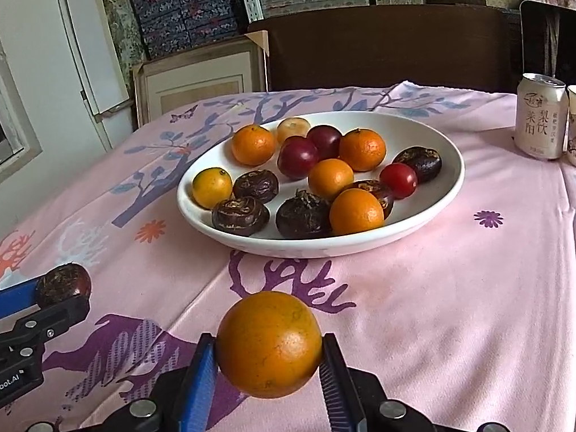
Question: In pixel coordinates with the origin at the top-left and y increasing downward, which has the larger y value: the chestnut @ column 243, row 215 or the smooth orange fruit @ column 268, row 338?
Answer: the smooth orange fruit

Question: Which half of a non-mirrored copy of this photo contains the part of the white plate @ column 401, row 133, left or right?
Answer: right

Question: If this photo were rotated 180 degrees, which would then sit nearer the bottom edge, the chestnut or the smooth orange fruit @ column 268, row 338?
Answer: the chestnut

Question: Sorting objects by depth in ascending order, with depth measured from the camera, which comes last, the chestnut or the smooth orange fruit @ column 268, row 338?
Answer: the chestnut

